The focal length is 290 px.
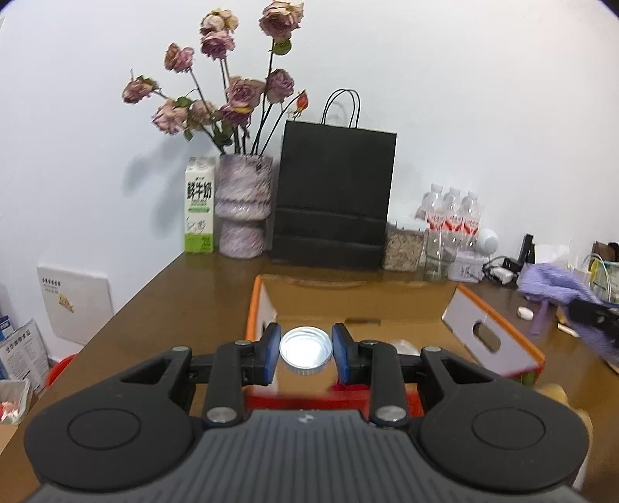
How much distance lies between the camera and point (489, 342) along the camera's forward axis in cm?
34.2

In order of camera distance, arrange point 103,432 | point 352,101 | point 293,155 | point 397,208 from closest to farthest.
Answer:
point 103,432
point 293,155
point 352,101
point 397,208

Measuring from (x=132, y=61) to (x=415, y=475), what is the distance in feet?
3.351

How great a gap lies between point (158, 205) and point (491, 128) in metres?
1.025

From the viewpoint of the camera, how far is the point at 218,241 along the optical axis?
72.6 cm

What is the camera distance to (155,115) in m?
0.470

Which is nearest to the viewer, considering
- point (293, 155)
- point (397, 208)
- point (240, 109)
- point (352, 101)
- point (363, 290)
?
point (363, 290)

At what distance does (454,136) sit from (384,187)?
31.2 centimetres

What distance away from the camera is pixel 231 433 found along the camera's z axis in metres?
0.052

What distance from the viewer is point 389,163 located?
0.613 m

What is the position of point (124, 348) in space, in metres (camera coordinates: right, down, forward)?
(-0.242, 0.119, 0.315)

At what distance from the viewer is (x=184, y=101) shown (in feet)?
1.700

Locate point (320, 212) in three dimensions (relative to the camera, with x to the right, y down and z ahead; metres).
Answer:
(0.031, -0.107, 0.655)

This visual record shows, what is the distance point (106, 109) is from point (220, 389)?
3.209 feet

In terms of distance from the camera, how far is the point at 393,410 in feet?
0.200

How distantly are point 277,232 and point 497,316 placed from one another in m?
0.491

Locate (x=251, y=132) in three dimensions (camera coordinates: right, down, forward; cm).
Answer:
(-13.3, -30.3, 63.6)

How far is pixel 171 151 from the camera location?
0.709 metres

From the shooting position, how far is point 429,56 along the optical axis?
0.618 metres

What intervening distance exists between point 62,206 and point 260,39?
86.3 cm

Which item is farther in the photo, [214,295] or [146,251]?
[146,251]

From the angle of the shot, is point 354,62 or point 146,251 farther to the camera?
point 146,251

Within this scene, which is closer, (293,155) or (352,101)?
(293,155)
